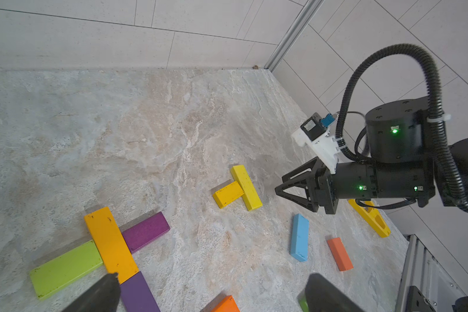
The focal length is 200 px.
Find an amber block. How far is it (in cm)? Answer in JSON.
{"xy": [109, 240], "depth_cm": 23.8}
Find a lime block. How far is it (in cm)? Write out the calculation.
Pixel: (65, 268)
Edges: (58, 256), (72, 282)
Apparent size = √((72 - 58)² + (282 - 256)²) = 30 px
Real size ≈ 3.0 cm
Distance = focal length × real size / apparent size = 200 × 3.0 / 30 = 20.0 cm
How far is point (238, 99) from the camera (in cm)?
54.1
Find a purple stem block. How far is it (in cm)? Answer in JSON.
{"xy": [140, 301], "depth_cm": 22.2}
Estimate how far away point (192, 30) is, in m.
0.463
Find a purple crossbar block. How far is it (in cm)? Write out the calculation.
Pixel: (146, 232)
Edges: (140, 222), (151, 241)
Apparent size = √((151 - 140)² + (241 - 222)²) = 22 px
Real size ≈ 2.8 cm
Distance = focal length × real size / apparent size = 200 × 2.8 / 22 = 25.5 cm
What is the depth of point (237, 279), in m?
0.298
